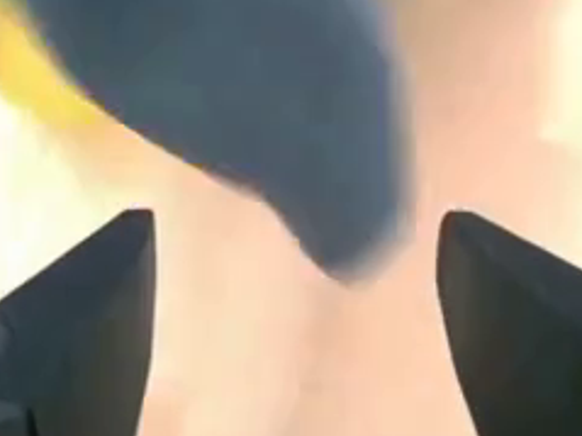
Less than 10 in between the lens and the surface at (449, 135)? No
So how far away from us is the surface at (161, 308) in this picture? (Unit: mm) 418 mm
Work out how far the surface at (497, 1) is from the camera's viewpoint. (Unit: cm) 45.0 cm
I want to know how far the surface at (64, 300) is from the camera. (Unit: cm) 7.7 cm
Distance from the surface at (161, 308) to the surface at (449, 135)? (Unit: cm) 17.6 cm
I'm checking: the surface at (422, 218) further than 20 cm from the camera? Yes
